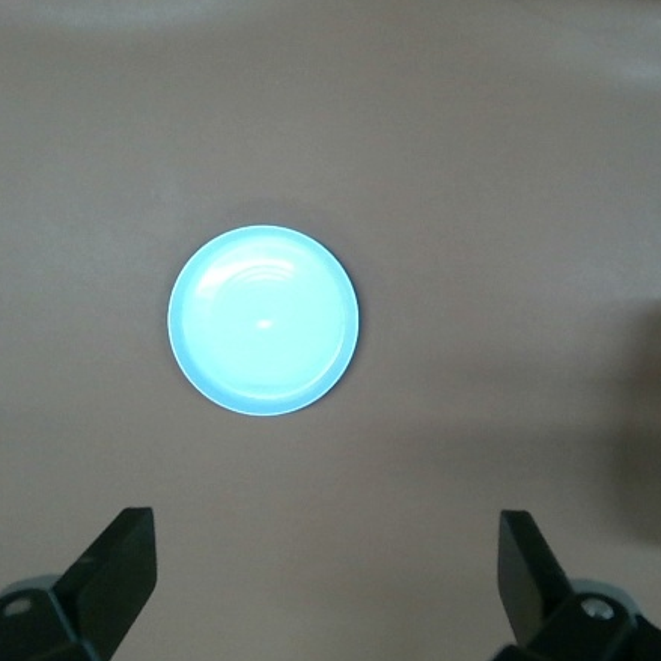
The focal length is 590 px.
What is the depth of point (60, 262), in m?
0.582
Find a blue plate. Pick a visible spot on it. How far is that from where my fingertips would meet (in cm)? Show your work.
Where the fingertips would meet: at (326, 543), depth ≈ 16.4 cm
Blue plate: at (262, 309), depth ≈ 58.1 cm
Ahead = object depth − fingertip depth = 58.1 − 16.4 = 41.7 cm
Right of the fingertips ≈ -8.9 cm
Down from the fingertips ≈ -7.5 cm
Total distance = √(ahead² + right² + down²) = √(41.7² + (-8.9)² + (-7.5)²) = 43.3 cm
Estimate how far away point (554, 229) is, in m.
0.591
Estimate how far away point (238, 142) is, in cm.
58.2
